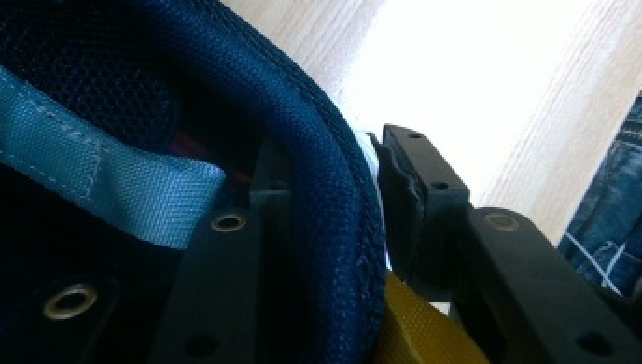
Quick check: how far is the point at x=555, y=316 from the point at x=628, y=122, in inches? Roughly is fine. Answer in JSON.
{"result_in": 8}
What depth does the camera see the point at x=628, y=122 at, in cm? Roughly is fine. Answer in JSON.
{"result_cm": 21}
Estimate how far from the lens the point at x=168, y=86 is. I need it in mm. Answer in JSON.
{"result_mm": 98}
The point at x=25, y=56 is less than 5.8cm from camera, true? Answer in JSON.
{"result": false}
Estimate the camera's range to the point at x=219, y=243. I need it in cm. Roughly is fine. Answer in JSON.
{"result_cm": 7}
